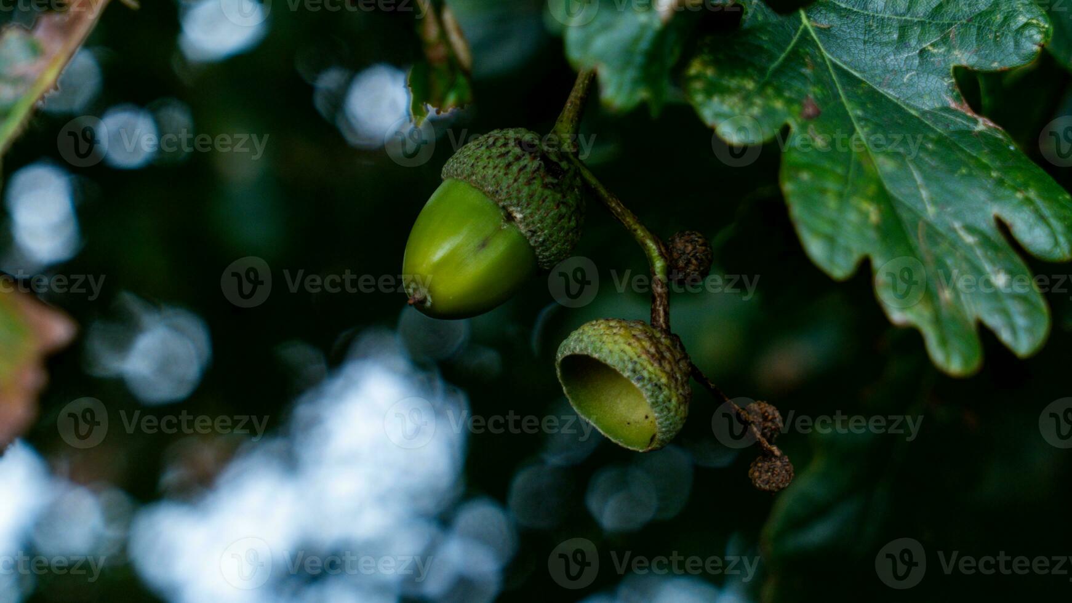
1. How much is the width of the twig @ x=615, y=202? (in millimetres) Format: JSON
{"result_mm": 2}
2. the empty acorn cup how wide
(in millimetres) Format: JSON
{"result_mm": 17}
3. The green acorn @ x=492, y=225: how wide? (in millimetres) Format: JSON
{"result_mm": 18}
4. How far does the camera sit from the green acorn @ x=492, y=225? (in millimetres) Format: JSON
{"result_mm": 153}
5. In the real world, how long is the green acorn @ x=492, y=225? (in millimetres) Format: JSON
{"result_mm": 27}
